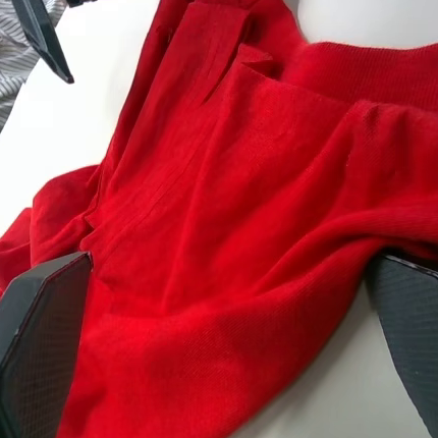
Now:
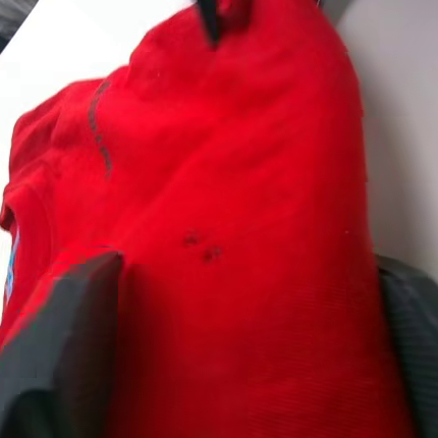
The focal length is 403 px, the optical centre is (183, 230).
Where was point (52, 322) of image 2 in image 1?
on the gripper
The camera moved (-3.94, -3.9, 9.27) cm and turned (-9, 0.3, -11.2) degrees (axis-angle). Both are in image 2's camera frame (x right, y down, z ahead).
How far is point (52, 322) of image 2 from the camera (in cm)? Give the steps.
Match in image 1: it moves with the camera, so can't triangulate
Depth by eye ≈ 6.8 cm
